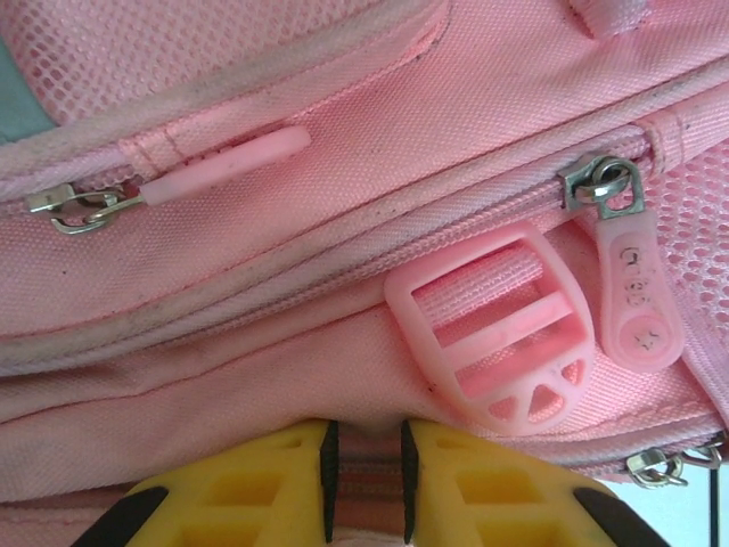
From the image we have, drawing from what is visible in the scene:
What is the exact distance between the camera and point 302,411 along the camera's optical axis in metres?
0.09

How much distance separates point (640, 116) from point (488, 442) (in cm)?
6.9

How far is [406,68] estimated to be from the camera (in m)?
0.09

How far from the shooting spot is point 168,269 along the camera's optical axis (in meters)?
0.08

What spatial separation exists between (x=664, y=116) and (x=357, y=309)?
0.07m

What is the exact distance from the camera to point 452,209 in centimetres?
8.3

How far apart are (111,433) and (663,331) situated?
0.357 feet

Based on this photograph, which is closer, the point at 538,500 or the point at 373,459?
the point at 538,500

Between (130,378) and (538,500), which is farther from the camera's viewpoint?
(130,378)

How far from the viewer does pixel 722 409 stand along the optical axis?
0.09 m

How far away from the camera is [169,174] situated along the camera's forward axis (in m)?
0.08

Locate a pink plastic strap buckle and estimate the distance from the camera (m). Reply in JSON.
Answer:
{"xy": [490, 325], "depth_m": 0.084}

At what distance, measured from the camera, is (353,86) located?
84 mm

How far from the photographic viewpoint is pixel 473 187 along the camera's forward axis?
8.4 centimetres

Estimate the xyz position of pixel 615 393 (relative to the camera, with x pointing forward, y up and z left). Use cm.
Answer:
(9.6, -2.5, -5.4)

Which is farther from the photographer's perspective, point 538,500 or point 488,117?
point 488,117

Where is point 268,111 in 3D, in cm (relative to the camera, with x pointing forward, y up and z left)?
(7.8, 2.9, 1.6)

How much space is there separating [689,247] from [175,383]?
10.9 cm
